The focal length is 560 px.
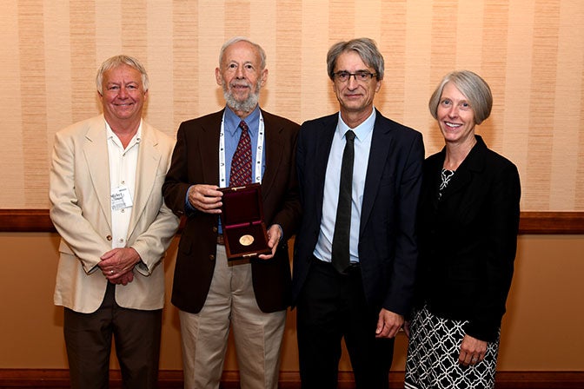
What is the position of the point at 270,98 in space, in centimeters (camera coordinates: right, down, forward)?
(-14, -64, 369)

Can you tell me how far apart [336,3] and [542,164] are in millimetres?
1740

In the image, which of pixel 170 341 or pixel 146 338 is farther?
pixel 170 341

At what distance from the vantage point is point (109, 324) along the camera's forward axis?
9.25ft

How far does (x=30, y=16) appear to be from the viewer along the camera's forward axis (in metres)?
3.59

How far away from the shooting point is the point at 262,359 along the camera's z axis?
9.09 feet

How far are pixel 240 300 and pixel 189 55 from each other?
69.1 inches

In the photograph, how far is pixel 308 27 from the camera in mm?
3619

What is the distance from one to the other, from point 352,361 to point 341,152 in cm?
99

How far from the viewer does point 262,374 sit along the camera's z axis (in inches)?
110

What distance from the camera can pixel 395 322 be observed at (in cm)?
246

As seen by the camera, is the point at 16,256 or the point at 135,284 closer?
the point at 135,284

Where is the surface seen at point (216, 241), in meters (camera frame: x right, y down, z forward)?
(-0.36, 0.23, 2.65)

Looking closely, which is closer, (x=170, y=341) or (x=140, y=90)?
(x=140, y=90)

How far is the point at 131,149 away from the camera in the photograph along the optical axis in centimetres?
283

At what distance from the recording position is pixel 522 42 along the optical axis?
365cm

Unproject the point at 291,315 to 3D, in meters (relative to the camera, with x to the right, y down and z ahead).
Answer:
(0.00, 0.83, 3.83)

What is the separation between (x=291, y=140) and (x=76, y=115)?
1.72 meters

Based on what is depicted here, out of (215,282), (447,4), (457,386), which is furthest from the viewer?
(447,4)

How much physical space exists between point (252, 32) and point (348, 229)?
1.73m

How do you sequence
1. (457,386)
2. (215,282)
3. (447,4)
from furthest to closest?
1. (447,4)
2. (215,282)
3. (457,386)

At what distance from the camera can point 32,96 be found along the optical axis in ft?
12.0

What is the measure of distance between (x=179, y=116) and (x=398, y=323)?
205cm
